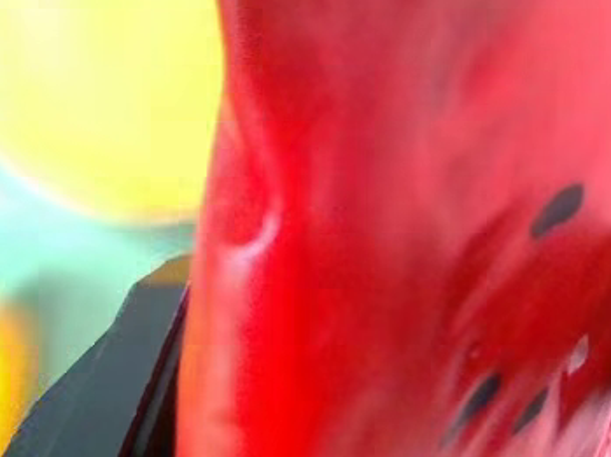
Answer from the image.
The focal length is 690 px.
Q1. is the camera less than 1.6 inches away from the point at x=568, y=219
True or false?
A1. False

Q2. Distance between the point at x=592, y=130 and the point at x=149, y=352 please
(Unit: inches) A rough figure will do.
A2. 2 inches

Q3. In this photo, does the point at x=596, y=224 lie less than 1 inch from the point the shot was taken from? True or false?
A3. False

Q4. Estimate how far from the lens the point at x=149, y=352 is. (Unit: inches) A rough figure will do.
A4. 3 inches

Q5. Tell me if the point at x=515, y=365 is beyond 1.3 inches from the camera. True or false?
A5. True

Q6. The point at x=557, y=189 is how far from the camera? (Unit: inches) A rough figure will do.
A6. 2 inches

